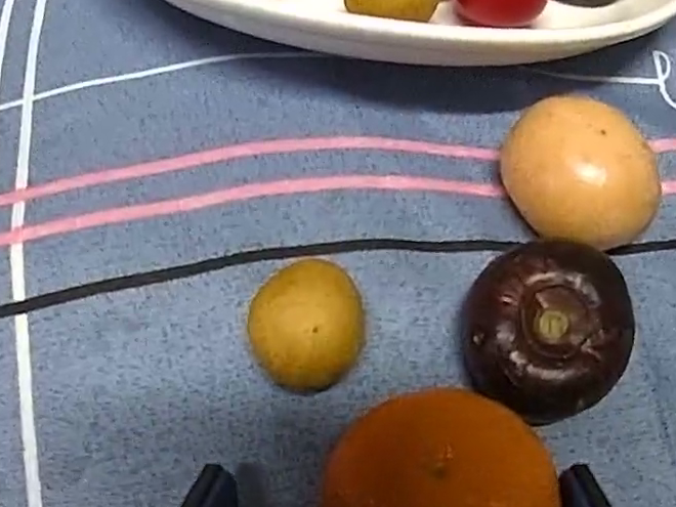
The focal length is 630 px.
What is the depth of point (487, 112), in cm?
18.7
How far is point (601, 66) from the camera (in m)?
0.204
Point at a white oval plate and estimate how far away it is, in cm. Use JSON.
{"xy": [305, 10], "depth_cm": 14.3}
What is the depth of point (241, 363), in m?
0.141
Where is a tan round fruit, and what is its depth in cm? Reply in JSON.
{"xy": [579, 172], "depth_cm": 15.0}
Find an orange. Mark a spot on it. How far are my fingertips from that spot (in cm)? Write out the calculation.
Where the fingertips would meet: at (392, 476), depth ≈ 13.1 cm
Orange: at (442, 487), depth ≈ 10.1 cm
Forward = object depth - fingertip depth = 10.1 - 13.1 = -3.0 cm
Right of the fingertips ≈ 0.8 cm
Down from the fingertips ≈ -0.6 cm
Total distance = √(forward² + right² + down²) = √((-3.0)² + 0.8² + (-0.6)²) = 3.2 cm
